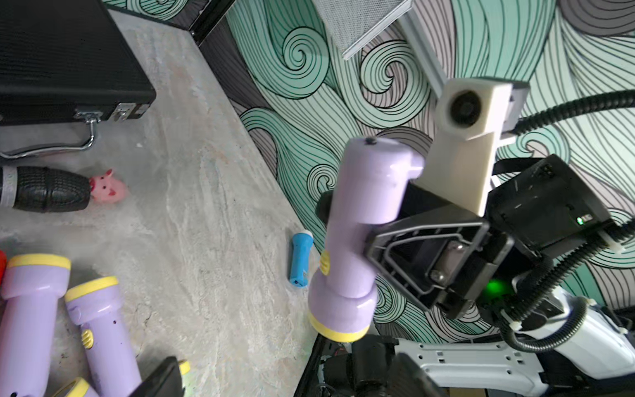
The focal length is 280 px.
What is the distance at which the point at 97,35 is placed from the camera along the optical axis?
0.344 m

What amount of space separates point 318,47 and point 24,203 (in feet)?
1.990

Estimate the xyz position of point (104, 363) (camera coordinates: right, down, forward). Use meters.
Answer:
(-0.203, 0.147, 0.238)

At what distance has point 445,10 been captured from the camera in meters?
0.582

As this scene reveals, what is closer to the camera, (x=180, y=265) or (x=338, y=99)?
(x=180, y=265)

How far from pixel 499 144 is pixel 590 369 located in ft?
1.123

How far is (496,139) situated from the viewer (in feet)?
0.633

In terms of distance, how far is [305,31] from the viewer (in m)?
0.654

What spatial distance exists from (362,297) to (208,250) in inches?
12.65

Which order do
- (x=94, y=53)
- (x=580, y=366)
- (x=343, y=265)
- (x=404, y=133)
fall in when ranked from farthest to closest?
(x=404, y=133), (x=580, y=366), (x=94, y=53), (x=343, y=265)

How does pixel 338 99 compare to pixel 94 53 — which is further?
pixel 338 99

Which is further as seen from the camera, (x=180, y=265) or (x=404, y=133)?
(x=404, y=133)

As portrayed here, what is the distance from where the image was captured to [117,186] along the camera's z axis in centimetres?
31.7

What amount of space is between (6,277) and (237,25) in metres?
0.680

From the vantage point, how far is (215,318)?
38.8cm

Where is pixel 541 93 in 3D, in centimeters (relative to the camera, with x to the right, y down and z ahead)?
(41.8, -18.5, 58.5)

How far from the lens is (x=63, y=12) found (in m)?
0.315

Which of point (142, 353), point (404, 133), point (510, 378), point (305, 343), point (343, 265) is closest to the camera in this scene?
point (343, 265)

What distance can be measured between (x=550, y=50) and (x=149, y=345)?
781 mm

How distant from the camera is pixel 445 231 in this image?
0.179 meters

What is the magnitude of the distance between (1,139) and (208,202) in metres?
0.266

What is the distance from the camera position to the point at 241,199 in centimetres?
55.4

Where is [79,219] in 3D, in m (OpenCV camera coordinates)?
(-0.276, 0.023, 0.290)
